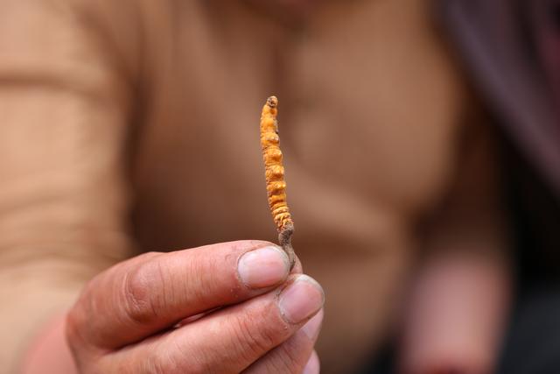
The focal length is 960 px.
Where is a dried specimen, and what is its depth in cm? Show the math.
Location: (276, 177)
Endpoints: (268, 98), (290, 266)
Apparent span = √((290 - 268)² + (266 - 98)²) = 169 px
Real span ≈ 4.3 cm
Distance from the camera = focal length · real span / apparent span = 960 · 4.3 / 169 = 24.4 cm
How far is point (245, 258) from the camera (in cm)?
23.1
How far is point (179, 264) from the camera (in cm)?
23.6
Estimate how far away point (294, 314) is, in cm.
23.3
